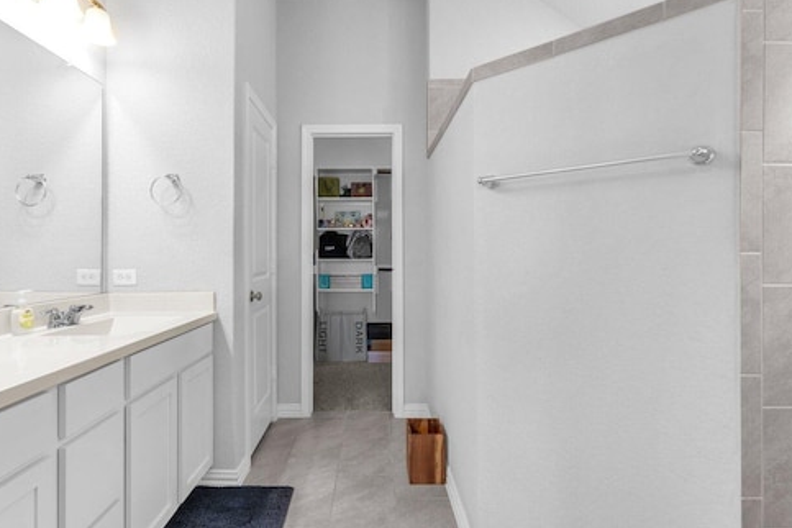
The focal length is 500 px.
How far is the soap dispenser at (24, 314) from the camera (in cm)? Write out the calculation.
Edge pixels: (23, 289), (23, 333)
Physical size ≈ 16.8 cm
Size in the image = 333 - 289 = 44 px
Distance from the camera = focal length * physical size / size in the image = 500 * 16.8 / 44 = 190.9 cm
